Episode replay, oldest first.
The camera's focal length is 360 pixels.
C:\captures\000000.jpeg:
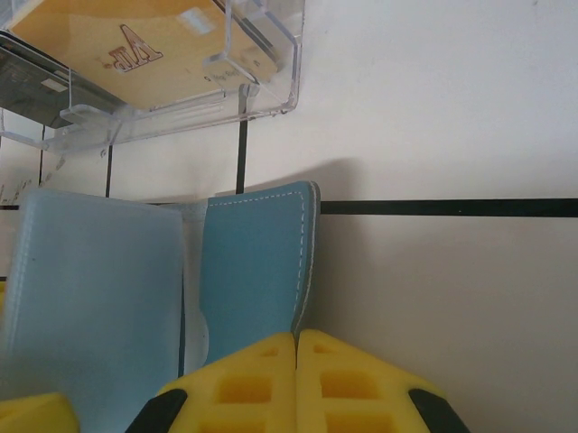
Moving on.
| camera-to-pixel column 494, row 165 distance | 81 millimeters. |
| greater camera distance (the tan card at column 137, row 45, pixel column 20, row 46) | Pixel column 20, row 46. |
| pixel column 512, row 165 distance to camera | 79 millimeters. |
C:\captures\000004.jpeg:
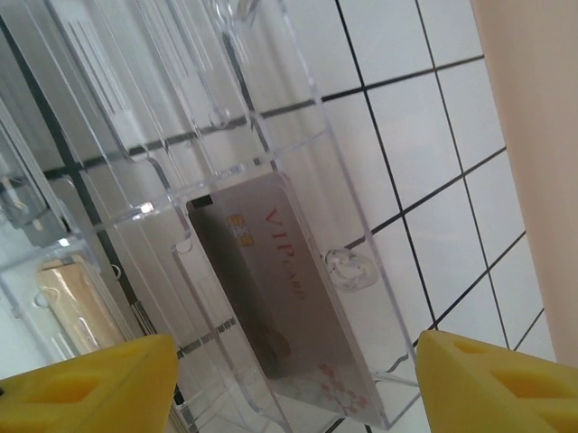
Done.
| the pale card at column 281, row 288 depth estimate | 118 millimeters. |
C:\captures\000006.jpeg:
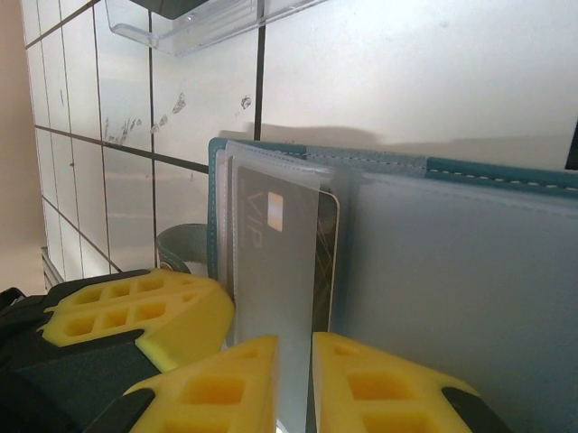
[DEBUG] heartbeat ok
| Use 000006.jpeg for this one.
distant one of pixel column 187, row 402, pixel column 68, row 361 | Pixel column 68, row 361. |
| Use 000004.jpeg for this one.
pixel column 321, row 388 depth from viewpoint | 129 millimeters. |
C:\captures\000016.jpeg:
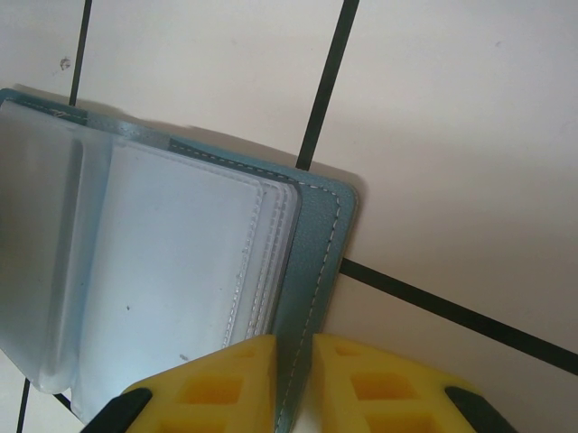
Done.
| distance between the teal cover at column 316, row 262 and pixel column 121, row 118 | 85 millimeters. |
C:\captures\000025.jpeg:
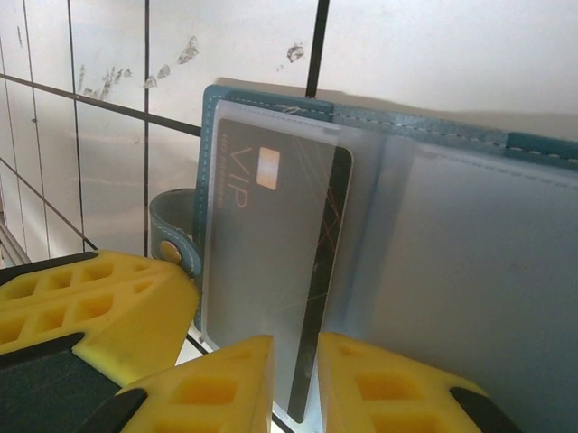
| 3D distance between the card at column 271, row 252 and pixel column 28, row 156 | 348 millimeters. |
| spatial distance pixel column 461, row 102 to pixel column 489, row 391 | 60 millimeters. |
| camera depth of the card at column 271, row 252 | 107 millimeters. |
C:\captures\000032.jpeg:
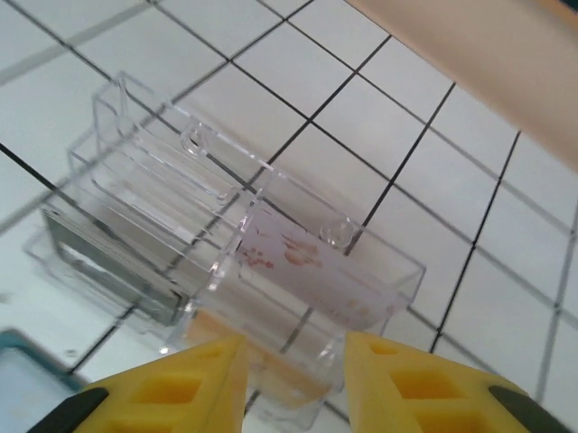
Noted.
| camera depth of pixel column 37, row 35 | 301 millimeters. |
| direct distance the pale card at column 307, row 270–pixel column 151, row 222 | 133 millimeters. |
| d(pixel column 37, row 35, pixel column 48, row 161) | 127 millimeters. |
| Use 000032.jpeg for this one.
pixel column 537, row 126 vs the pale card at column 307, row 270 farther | Pixel column 537, row 126. |
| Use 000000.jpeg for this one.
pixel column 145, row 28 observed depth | 111 millimeters. |
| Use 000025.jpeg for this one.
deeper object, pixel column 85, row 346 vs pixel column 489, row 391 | Pixel column 85, row 346. |
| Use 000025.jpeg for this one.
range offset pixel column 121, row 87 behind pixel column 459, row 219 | 115 millimeters. |
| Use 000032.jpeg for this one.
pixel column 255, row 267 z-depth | 215 millimeters. |
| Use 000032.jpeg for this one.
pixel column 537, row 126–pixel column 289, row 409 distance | 439 millimeters. |
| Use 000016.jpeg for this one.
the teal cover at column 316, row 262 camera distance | 88 millimeters. |
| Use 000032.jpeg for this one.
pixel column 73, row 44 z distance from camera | 308 millimeters. |
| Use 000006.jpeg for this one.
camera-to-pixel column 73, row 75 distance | 317 millimeters. |
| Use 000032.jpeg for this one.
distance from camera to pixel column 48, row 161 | 260 millimeters. |
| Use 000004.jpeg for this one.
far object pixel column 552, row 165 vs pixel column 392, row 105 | Pixel column 552, row 165. |
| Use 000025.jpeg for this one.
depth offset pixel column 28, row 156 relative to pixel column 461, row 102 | 266 millimeters. |
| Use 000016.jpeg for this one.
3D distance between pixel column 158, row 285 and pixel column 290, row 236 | 42 millimeters. |
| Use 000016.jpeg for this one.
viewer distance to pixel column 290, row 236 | 89 millimeters. |
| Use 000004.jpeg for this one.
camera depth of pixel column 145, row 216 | 170 millimeters. |
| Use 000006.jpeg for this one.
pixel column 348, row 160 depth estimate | 103 millimeters. |
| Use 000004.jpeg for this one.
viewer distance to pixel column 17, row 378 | 68 millimeters. |
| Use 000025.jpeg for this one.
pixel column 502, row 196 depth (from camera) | 63 millimeters. |
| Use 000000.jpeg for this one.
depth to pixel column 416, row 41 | 94 millimeters. |
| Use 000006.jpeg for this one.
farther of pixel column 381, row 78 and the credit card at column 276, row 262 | The credit card at column 276, row 262. |
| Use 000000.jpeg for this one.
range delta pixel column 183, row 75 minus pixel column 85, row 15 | 21 millimeters. |
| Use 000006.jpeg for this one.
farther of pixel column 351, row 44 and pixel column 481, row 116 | Pixel column 351, row 44. |
